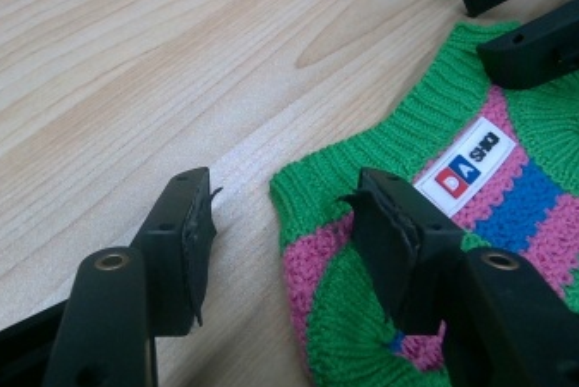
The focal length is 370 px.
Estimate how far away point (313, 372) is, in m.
0.085
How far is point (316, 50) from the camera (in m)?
0.143
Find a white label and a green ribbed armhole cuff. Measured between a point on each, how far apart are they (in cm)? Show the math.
White label: pixel (463, 169), depth ~ 11.6 cm
Green ribbed armhole cuff: pixel (397, 145), depth ~ 11.2 cm
Offset across the image ~ 2.3 cm
Depth offset = 11.6 - 11.2 = 0.4 cm
Straight-line distance = sqrt(offset across the image**2 + depth offset**2) = sqrt(2.3**2 + 0.4**2) = 2.3 cm
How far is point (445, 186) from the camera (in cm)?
11.0
